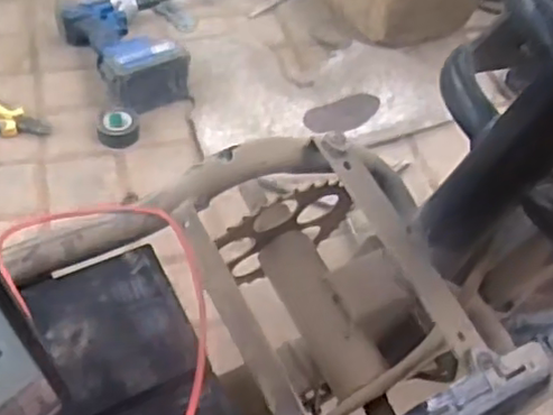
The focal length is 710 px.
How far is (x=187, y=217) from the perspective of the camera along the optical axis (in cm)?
44.8

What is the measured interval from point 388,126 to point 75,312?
0.621 m

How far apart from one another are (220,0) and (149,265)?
80.5 cm

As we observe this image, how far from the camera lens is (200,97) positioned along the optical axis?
0.994 metres

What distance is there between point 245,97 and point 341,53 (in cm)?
15.3

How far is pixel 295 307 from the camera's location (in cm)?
46.9

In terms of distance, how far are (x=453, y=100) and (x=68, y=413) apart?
291 mm

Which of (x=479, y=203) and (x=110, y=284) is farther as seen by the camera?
(x=110, y=284)

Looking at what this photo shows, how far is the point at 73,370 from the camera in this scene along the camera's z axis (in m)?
0.426

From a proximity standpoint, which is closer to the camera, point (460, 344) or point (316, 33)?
point (460, 344)

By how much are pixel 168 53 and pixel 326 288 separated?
1.922 feet

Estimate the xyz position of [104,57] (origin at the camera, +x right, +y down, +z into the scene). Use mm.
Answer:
(-232, -202, 952)

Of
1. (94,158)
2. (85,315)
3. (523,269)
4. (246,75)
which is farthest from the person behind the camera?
(246,75)

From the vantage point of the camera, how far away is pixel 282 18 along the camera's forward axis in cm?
115.9

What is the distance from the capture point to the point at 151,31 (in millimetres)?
1101

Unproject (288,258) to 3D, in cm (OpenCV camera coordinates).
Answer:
(0.8, 3.4, 47.5)

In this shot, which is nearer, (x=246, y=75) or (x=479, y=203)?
(x=479, y=203)

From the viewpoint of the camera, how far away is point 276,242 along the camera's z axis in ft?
1.580

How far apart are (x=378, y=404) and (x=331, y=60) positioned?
663 mm

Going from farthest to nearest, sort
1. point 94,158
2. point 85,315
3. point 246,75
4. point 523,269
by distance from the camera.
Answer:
point 246,75 → point 94,158 → point 523,269 → point 85,315

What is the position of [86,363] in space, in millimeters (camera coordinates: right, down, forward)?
(-116, 96, 430)

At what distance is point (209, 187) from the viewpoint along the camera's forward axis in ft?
1.501

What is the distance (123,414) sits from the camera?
0.420 meters
